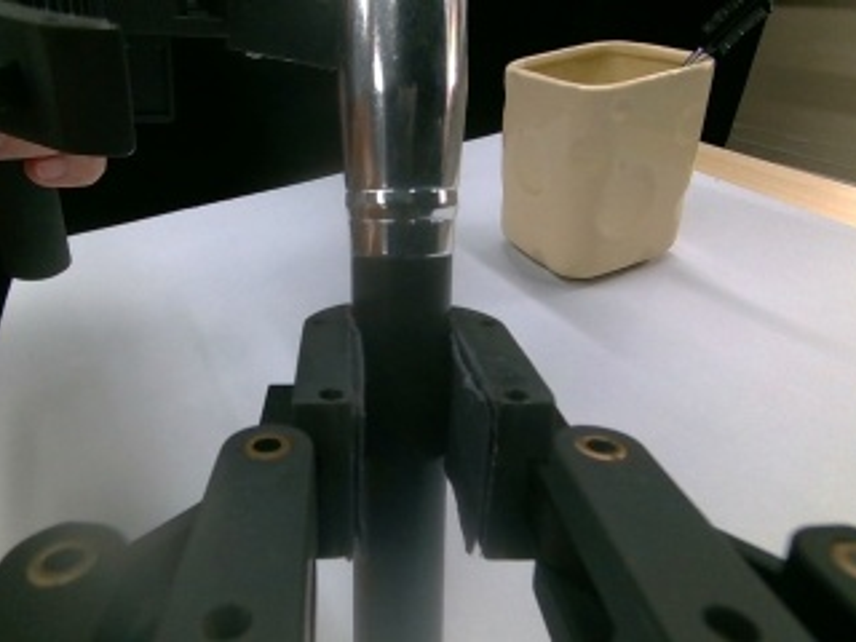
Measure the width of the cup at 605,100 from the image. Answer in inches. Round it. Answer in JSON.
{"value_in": 4}

